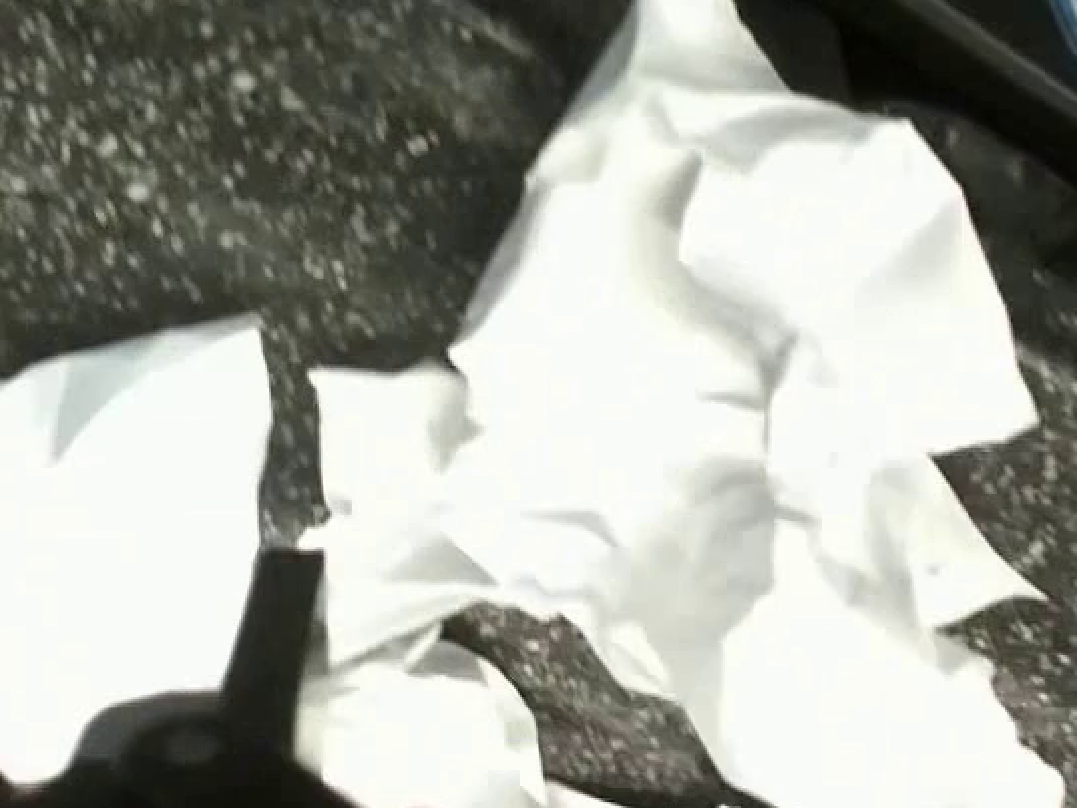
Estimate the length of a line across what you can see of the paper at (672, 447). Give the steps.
Actual span ~ 12.3 cm
Endpoints: (323, 465), (1019, 431)
Apparent span = sqrt((1019 - 323)**2 + (465 - 431)**2) = 697 px
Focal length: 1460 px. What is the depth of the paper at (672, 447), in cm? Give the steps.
Distance = focal length * actual span / apparent span = 1460 * 12.3 / 697 = 25.8 cm
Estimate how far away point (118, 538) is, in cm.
29.9
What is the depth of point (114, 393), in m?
0.269
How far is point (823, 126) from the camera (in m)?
0.216
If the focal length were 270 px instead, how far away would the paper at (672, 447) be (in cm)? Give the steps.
Distance = focal length * actual span / apparent span = 270 * 12.3 / 697 = 4.8 cm
